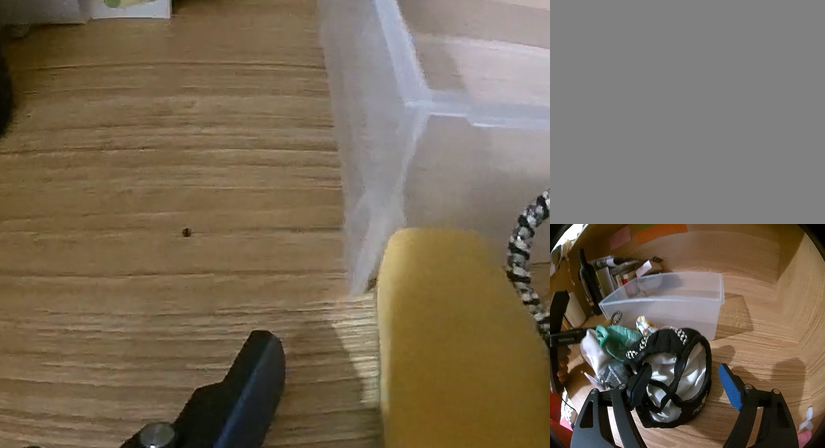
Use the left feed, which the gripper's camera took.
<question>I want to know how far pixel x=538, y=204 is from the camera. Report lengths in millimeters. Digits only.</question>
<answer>115</answer>
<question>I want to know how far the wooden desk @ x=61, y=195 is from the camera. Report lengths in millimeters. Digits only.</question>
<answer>173</answer>
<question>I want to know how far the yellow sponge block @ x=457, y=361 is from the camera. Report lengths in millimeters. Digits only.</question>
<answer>103</answer>
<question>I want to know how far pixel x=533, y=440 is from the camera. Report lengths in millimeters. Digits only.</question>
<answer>88</answer>
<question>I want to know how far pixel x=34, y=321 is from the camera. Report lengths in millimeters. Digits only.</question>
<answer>143</answer>
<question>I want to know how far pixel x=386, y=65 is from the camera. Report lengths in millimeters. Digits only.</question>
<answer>104</answer>
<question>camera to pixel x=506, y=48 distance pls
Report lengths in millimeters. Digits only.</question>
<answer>242</answer>
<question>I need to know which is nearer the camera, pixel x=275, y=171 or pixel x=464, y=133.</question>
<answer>pixel x=464, y=133</answer>
